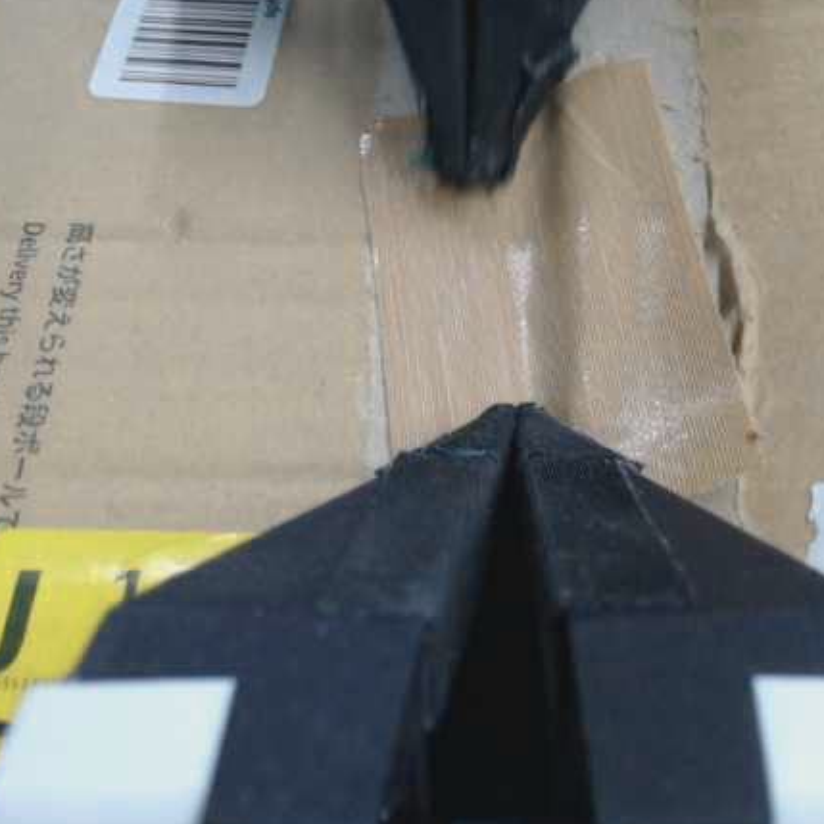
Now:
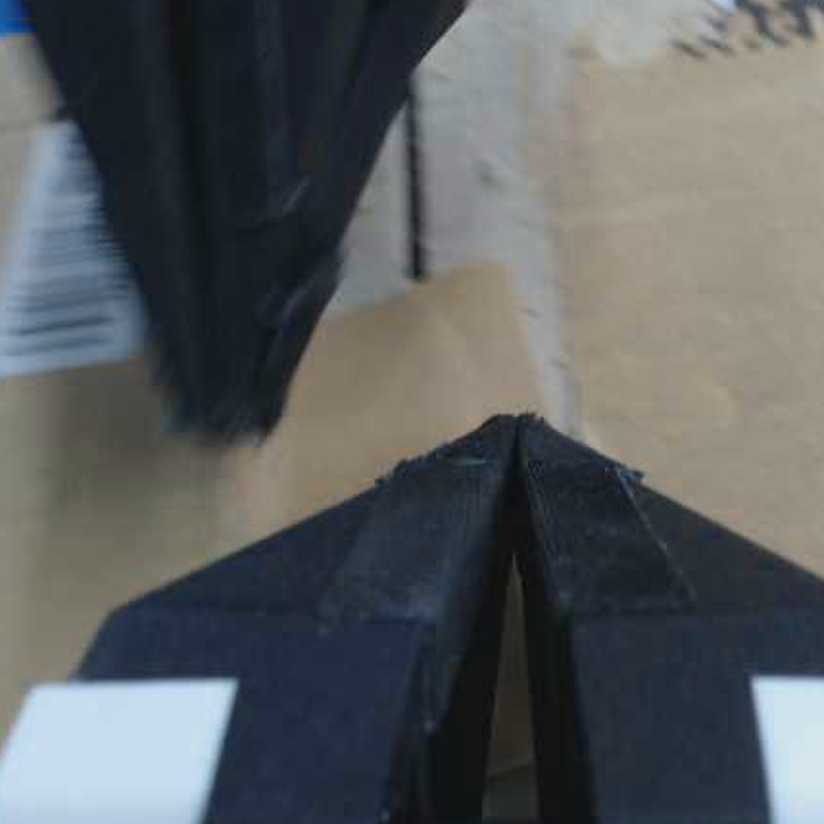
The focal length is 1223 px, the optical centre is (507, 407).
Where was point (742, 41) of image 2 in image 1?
out of view
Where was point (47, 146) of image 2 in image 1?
out of view
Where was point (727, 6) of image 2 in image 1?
out of view
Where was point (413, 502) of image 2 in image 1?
on the gripper
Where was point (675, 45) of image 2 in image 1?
out of view
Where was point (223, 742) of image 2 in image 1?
on the gripper
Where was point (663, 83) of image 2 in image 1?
out of view
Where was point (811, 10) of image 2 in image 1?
out of view
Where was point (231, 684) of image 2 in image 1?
on the gripper
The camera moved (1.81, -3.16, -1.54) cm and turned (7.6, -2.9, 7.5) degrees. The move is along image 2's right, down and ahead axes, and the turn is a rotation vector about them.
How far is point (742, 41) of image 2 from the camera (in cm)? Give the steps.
Match in image 1: out of view, so can't triangulate
Depth ≈ 22.4 cm
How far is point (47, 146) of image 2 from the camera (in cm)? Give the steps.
Match in image 1: out of view, so can't triangulate
Depth ≈ 24.3 cm
